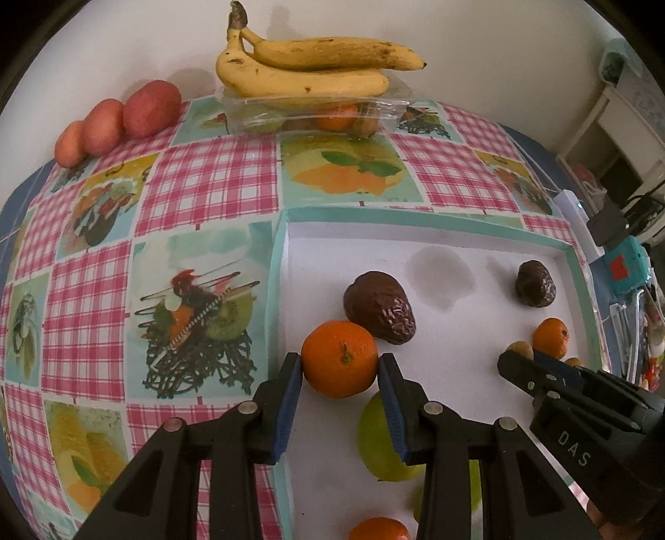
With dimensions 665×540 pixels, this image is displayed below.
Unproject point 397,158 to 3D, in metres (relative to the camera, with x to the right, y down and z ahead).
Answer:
(0.058, -0.129, 0.216)

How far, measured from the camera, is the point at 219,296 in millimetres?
150

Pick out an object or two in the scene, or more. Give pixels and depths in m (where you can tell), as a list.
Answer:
- white wall (477,50)
- checked tablecloth (208,182): 0.176 m

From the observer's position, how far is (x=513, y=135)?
1.079 ft

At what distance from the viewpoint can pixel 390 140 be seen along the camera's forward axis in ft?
0.77

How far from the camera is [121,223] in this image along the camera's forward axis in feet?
0.51

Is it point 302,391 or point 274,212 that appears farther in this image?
point 274,212

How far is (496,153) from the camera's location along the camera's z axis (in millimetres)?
274

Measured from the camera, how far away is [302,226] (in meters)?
0.16

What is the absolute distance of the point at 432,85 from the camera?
283mm

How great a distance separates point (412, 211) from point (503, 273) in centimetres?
10.4

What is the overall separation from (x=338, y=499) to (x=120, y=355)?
0.17 metres

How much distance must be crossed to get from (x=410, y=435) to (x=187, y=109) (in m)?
0.39

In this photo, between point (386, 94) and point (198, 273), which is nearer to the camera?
point (198, 273)

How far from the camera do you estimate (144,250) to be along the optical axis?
15.0 centimetres

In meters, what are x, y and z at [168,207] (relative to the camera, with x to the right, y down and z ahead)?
(-0.135, -0.067, 0.164)

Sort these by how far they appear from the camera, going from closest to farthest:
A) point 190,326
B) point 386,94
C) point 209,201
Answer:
point 190,326, point 209,201, point 386,94

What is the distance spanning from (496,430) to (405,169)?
21.7 centimetres
